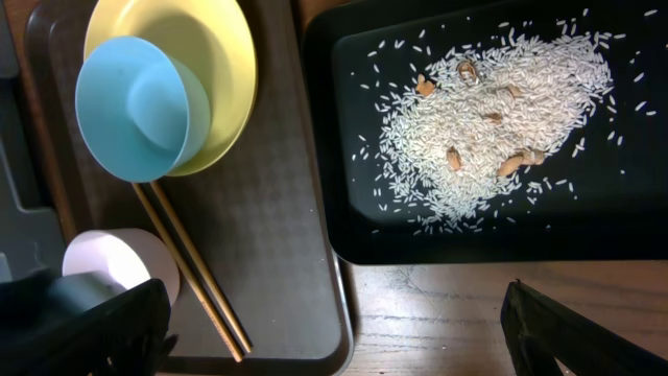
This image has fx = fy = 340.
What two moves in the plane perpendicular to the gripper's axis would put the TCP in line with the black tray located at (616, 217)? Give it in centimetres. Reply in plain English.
The gripper should go 20.3cm to the right and 4.8cm down.
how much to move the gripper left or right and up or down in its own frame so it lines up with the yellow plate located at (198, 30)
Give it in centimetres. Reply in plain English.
It's 12.0cm to the left and 7.3cm up.
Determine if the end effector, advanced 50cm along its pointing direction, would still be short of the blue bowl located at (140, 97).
nope
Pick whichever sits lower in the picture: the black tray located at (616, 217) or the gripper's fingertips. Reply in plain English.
In the picture, the gripper's fingertips appear lower than the black tray located at (616, 217).
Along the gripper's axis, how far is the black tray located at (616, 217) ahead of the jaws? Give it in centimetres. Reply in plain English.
I'd say 13.8cm.
